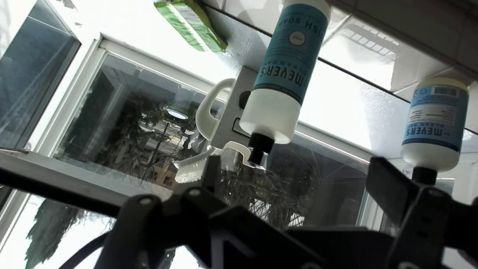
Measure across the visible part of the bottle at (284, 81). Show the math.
Actual size ≈ 6.0 cm
Edge pixels: (258, 72), (306, 89)
Apparent size = sqrt((306 - 258)^2 + (89 - 72)^2) = 51 px
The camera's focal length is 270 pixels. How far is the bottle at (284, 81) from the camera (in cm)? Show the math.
Depth = focal length * actual size / apparent size = 270 * 6.0 / 51 = 31.8 cm
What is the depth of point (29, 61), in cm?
51.5
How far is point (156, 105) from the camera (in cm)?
77.0
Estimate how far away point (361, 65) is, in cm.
41.9
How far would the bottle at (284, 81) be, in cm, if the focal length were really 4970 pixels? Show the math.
Depth = focal length * actual size / apparent size = 4970 * 6.0 / 51 = 584.7 cm
